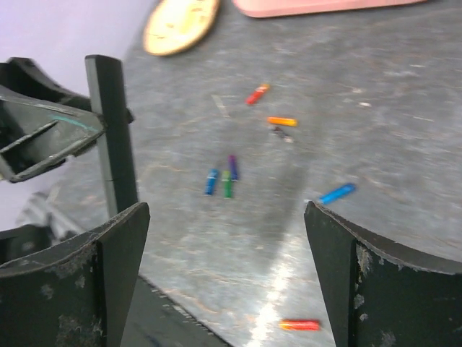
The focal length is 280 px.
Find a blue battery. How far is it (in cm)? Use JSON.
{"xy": [214, 173], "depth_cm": 44.5}
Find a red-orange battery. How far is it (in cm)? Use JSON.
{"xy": [287, 324], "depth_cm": 31.9}
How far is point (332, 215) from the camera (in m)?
0.120
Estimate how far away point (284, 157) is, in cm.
40.1
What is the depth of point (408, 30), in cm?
37.5
